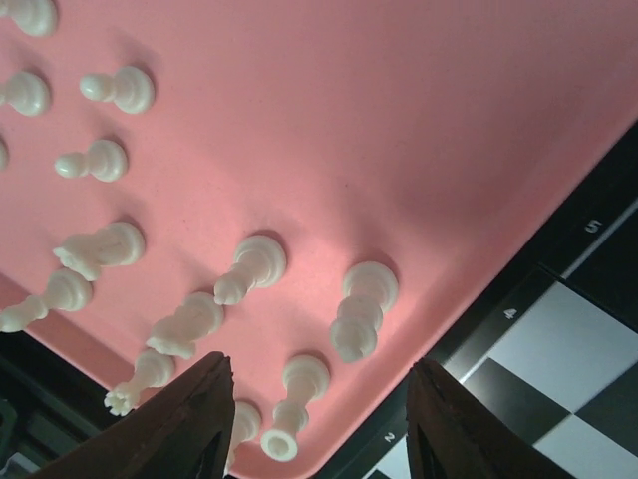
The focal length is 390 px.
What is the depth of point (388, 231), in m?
0.131
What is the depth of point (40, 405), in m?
0.210
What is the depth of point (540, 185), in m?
0.114
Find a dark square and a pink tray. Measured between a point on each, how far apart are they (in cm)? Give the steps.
Dark square: pixel (521, 406), depth ~ 12.5 cm
Pink tray: pixel (417, 132), depth ~ 12.0 cm
Gap in the image plane ~ 9.4 cm
Depth gap = 12.5 - 12.0 = 0.5 cm
Distance = sqrt(gap in the image plane**2 + depth gap**2) = sqrt(9.4**2 + 0.5**2) = 9.4 cm
